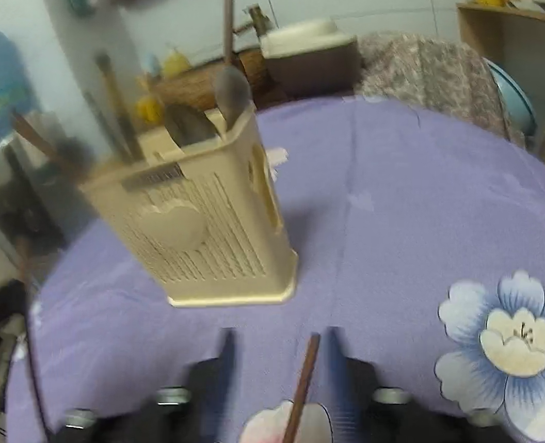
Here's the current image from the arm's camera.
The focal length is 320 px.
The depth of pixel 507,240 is 9.3 inches.
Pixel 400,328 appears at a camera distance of 8.4 inches.
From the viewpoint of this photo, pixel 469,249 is 9.6 inches away.
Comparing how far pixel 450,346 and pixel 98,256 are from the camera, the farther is pixel 98,256.
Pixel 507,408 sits 5.3 inches from the camera.
